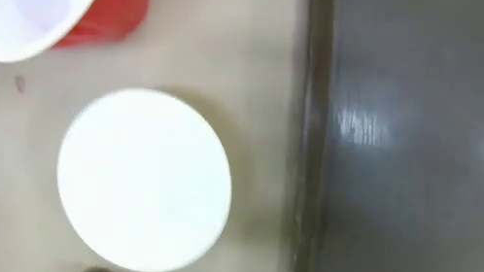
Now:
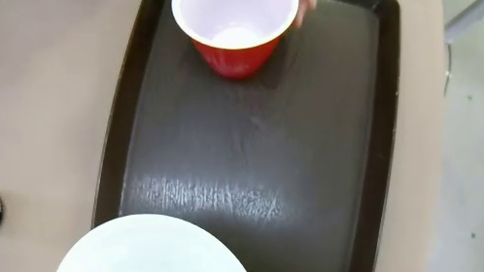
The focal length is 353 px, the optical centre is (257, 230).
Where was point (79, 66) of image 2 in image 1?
[206, 76]
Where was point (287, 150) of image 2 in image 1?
out of view
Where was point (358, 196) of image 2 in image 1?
out of view
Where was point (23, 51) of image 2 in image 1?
[88, 53]
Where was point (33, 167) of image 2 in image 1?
hidden
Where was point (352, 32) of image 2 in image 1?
out of view
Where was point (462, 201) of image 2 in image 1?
out of view
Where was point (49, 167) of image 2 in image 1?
hidden
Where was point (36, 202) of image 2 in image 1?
out of view
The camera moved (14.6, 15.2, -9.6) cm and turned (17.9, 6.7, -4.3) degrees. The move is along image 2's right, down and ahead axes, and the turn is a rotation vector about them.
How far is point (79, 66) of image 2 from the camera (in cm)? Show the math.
Match in image 1: (206, 76)
Lens distortion: too large to triangulate
Depth by eye ≈ 33.7 cm
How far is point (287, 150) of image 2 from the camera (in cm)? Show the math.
Match in image 1: out of view, so can't triangulate
Depth by eye ≈ 35.6 cm
